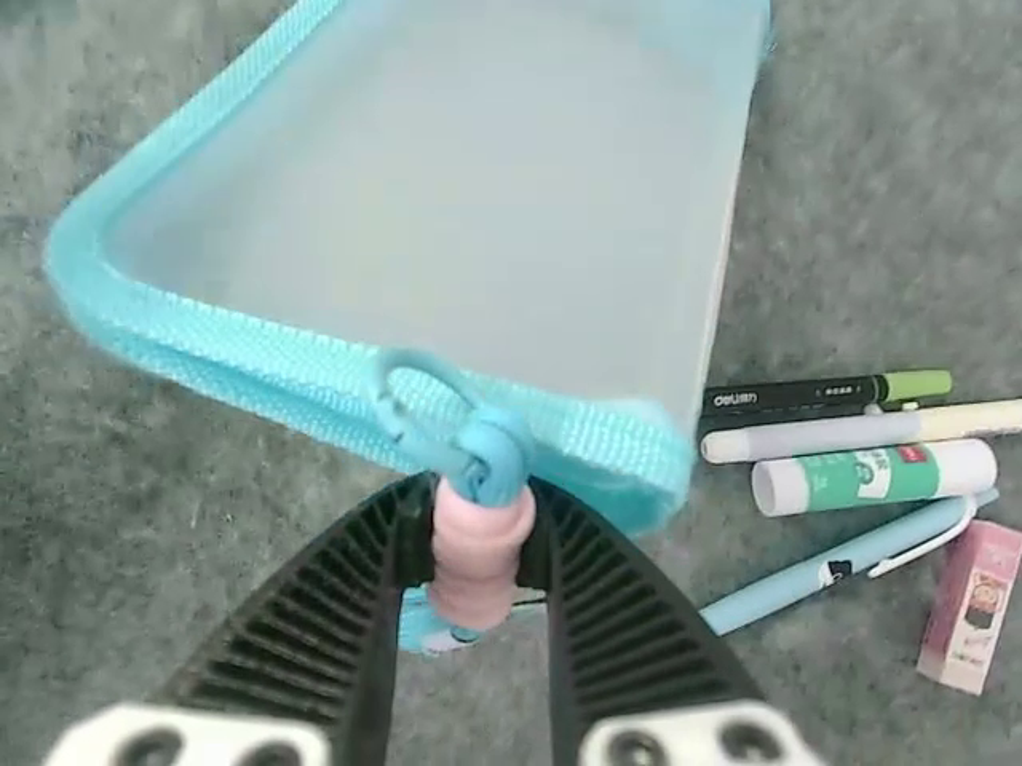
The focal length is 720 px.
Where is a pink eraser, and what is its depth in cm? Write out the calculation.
Position in the image: (971, 604)
Opposite edges: (946, 685), (994, 524)
Apparent size = √((994 − 946)² + (685 − 524)²) = 168 px
True size ≈ 6.0 cm
Depth = focal length × true size / apparent size = 720 × 6.0 / 168 = 25.7 cm
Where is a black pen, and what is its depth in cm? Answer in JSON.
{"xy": [821, 391], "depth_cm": 26.4}
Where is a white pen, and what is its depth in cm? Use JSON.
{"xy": [863, 433], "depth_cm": 26.4}
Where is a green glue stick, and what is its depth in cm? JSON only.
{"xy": [869, 476], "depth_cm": 25.6}
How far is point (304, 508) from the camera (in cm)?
25.1
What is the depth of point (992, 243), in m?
0.28
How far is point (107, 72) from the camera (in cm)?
25.3
